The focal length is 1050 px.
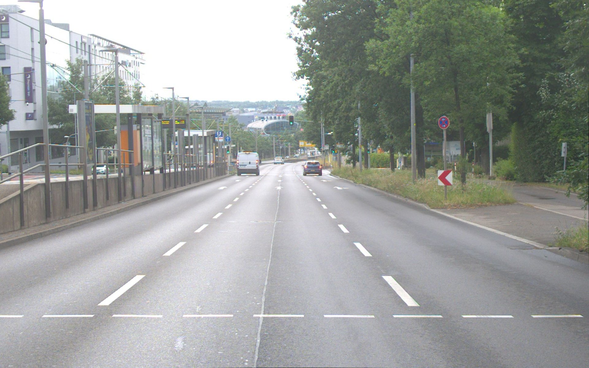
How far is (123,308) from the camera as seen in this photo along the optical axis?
11190 millimetres

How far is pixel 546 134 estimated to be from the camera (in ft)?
161

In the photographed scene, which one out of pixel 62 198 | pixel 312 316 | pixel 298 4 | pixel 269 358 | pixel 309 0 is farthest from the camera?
pixel 298 4

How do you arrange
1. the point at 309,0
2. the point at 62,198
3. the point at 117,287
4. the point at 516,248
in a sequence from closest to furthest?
the point at 117,287 → the point at 516,248 → the point at 62,198 → the point at 309,0

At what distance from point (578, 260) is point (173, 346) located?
9.54 meters

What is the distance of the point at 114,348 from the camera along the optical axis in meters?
8.72

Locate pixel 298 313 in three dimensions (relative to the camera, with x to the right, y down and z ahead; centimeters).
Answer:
(6, 137, 1086)

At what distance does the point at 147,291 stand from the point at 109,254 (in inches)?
195

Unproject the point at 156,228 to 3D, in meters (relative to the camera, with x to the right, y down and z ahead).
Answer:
(-3.12, 1.10, 24.14)

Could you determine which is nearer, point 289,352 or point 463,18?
point 289,352

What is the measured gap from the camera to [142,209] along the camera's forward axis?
32.8 m

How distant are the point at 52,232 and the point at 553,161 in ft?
108

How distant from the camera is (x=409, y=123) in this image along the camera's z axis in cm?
4671

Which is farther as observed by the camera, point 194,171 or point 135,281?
point 194,171

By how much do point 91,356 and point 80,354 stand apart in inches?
5.6

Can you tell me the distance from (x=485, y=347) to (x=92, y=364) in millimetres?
3251

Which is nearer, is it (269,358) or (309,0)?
(269,358)

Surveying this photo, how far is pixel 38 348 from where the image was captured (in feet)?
28.9

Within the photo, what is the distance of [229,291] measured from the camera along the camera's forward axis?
41.4 ft

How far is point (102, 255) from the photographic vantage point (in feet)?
56.6

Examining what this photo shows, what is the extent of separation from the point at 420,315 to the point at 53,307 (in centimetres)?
387

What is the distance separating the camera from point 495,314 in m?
11.0

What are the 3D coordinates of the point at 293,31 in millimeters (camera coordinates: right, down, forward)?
(41, -6706, 47750)
